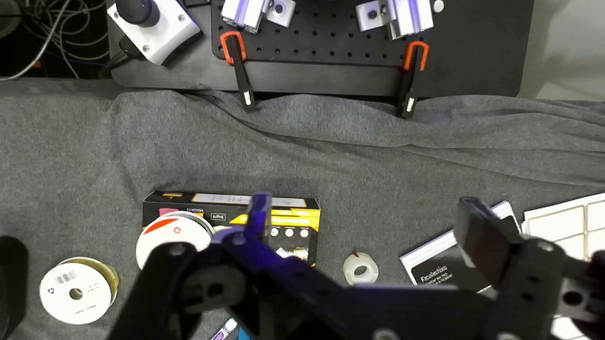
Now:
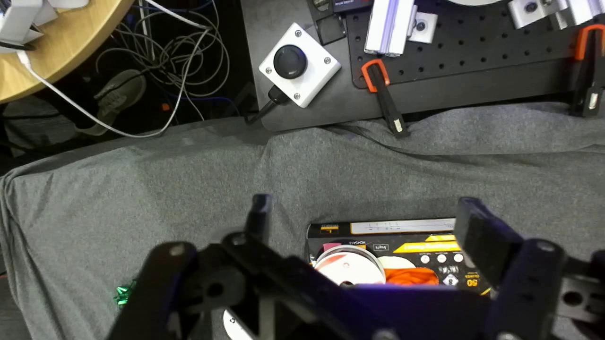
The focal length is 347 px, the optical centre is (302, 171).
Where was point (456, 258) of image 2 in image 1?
[287, 232]
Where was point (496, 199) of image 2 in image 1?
[333, 184]
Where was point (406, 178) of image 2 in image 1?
[256, 155]
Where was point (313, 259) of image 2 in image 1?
[147, 223]
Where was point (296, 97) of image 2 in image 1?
[145, 49]
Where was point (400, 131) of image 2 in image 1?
[248, 104]
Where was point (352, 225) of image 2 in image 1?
[197, 194]
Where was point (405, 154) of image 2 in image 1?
[255, 130]
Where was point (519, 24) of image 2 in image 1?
[362, 28]
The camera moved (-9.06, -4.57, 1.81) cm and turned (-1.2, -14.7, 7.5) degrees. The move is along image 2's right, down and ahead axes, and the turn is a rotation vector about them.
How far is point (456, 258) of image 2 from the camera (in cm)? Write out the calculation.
In image 1: (287, 232)
Lens distortion: small
With the camera's turn undone = (287, 232) rotated by (1.2, 14.7, -7.5) degrees = (385, 221)
Parallax in x = 385 - 456 = -71 px
Pixels from centre = 385 - 302 = 83 px
Depth = (focal length * move right - pixels from centre * move ahead) / parallax = (347 * (-9.06) - 83 * 1.81) / (-71) = (-3143.82 - 150.23) / (-71) = -3294.05 / (-71) = 46.4 cm
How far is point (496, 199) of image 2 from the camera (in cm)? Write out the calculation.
In image 1: (333, 184)
Lens distortion: small
With the camera's turn undone = (333, 184) rotated by (1.2, 14.7, -7.5) degrees = (428, 167)
Parallax in x = 428 - 496 = -68 px
Pixels from centre = 428 - 302 = 126 px
Depth = (focal length * move right - pixels from centre * move ahead) / parallax = (347 * (-9.06) - 126 * 1.81) / (-68) = (-3143.82 - 228.06) / (-68) = -3371.88 / (-68) = 49.6 cm
